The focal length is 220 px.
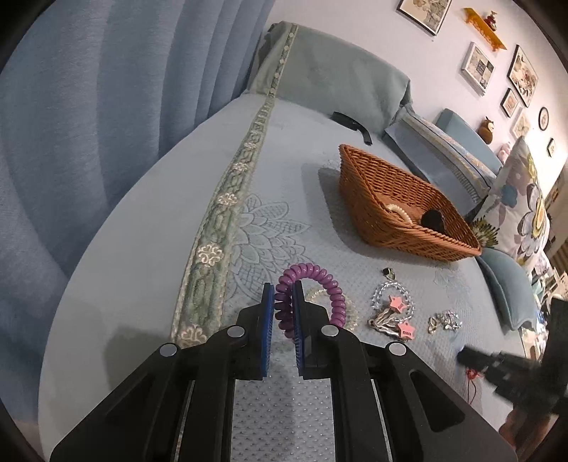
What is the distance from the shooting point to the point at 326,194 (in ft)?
1.060

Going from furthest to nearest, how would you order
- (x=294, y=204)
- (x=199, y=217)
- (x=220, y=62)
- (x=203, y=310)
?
(x=220, y=62) > (x=294, y=204) > (x=199, y=217) > (x=203, y=310)

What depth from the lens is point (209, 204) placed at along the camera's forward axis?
242mm

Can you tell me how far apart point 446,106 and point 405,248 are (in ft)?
4.951

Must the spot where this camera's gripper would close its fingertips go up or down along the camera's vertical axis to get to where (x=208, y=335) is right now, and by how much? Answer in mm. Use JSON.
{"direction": "down", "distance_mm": 40}

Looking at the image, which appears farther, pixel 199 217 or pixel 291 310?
pixel 199 217

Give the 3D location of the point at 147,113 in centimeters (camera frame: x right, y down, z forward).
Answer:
(-23.3, -20.9, 27.8)

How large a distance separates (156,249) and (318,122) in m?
0.732

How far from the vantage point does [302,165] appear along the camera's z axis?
0.372 m

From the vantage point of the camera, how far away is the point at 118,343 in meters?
0.114

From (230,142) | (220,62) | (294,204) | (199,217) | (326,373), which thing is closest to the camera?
(326,373)

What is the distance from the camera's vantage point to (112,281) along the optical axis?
148 mm

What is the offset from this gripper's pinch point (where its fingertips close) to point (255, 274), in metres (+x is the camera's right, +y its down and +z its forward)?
(-0.025, 0.001, 0.064)

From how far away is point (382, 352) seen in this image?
2.59 inches

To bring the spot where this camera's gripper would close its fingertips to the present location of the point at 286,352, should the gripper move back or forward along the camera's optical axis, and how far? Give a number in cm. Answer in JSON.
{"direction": "forward", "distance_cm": 2.0}

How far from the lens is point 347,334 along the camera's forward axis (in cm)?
7.4

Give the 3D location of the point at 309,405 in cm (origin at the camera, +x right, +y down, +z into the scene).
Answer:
(1.9, 12.5, 12.4)

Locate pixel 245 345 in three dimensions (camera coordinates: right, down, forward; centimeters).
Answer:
(-1.4, 4.1, 7.4)

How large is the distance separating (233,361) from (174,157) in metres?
0.342

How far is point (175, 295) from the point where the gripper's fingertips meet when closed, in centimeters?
9.3

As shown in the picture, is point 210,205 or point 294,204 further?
point 294,204

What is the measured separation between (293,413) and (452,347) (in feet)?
0.731

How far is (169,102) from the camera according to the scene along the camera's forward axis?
38.8 centimetres

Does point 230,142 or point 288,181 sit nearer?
point 288,181

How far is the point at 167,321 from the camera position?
0.460 feet

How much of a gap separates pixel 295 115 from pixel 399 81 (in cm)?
75.9

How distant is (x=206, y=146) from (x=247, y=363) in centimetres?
37.4
